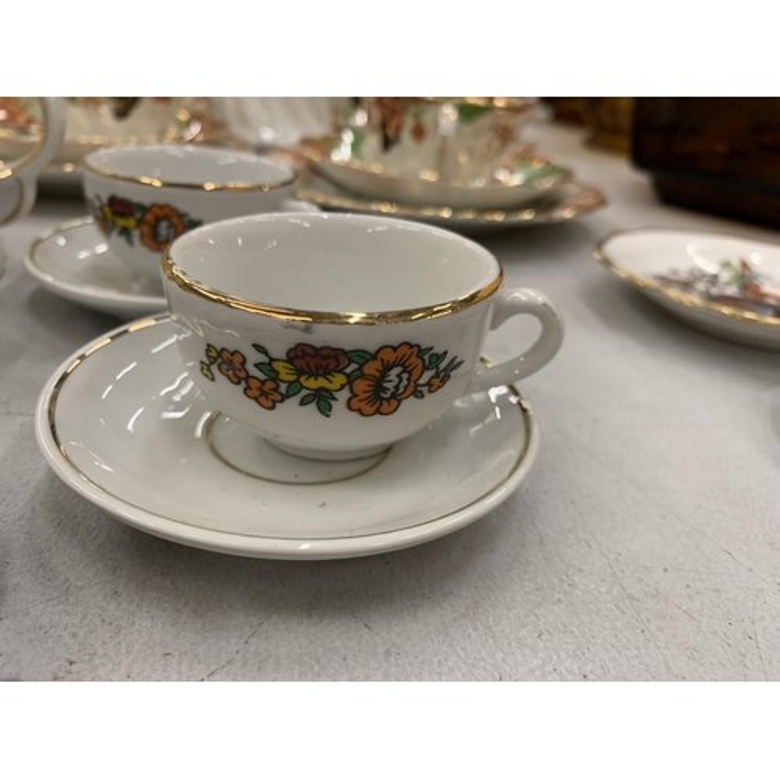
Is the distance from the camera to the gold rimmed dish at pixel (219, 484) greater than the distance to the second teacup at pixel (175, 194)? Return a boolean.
false

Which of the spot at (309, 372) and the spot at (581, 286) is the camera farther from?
The spot at (581, 286) is more distant.

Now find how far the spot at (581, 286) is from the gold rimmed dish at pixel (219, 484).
Around 248 millimetres.

